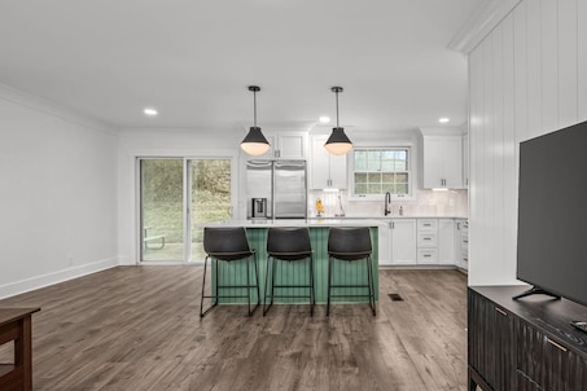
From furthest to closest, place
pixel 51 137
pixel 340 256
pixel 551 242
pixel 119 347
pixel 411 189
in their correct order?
pixel 411 189
pixel 51 137
pixel 340 256
pixel 119 347
pixel 551 242

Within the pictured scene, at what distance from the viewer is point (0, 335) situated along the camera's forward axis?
2.33 metres

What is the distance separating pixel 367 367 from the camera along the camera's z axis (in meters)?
2.67

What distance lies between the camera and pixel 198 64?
4.10m

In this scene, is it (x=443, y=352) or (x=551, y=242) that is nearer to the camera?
(x=551, y=242)

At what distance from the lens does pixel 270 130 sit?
7.09 metres

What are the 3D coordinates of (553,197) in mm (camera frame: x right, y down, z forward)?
(1249, 9, 1704)

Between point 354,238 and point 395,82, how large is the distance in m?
1.95

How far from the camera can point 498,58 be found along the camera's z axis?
8.80ft

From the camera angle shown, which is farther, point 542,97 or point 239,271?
point 239,271

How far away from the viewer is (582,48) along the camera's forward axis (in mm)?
1761

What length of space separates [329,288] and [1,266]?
4094mm

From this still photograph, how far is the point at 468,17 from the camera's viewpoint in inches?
113

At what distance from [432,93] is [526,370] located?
13.3 feet

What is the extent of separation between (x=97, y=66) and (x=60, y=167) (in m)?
2.52

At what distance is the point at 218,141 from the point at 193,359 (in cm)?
520

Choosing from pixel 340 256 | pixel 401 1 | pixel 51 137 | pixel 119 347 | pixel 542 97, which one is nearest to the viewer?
pixel 542 97

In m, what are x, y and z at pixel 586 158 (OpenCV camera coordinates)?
(1.23, -0.16, 1.48)

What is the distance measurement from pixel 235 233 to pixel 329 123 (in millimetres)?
3365

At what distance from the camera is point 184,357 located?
3.00 meters

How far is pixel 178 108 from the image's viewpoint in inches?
237

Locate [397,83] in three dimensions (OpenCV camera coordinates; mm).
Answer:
(1260, -1344, 4518)

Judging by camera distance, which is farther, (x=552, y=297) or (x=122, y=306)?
(x=122, y=306)
